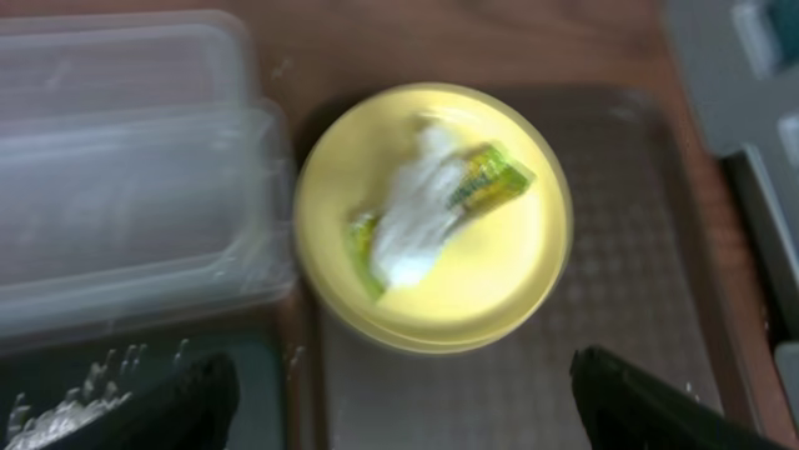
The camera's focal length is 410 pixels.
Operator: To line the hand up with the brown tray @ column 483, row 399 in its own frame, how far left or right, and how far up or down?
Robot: Right: 5.4 cm / down: 15.0 cm.
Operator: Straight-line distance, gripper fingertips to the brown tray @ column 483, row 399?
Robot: 20.0 cm.
